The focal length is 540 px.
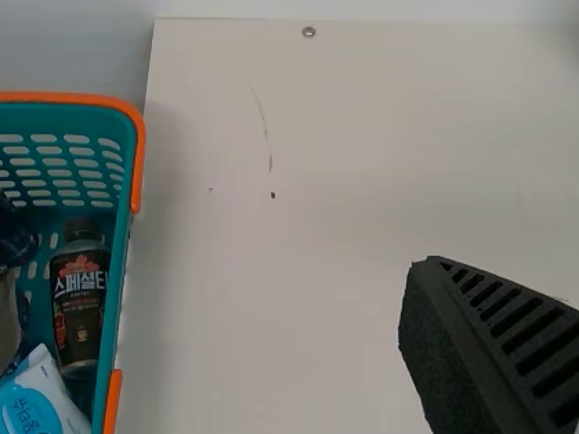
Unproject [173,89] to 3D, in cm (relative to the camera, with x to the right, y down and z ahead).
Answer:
(-11.9, -13.1, 54.5)

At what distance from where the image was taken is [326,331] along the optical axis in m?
0.45

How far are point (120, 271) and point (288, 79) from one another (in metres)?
0.28

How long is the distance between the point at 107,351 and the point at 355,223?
243 millimetres

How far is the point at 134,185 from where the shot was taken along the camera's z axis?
0.42 meters

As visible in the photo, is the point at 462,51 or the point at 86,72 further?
the point at 86,72

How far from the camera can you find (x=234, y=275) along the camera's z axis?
0.46 meters

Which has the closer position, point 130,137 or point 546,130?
point 130,137

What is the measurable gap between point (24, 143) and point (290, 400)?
0.36m

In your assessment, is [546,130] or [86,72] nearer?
[546,130]

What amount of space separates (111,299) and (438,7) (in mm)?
459

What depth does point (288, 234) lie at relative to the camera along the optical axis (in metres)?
0.48

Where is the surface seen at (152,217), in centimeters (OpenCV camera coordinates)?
(-12.3, 0.1, 47.8)

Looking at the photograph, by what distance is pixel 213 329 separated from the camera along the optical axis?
1.434ft

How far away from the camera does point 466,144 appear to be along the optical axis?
54.1 cm

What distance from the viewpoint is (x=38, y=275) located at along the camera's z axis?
585 mm

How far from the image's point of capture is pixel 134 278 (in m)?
0.45
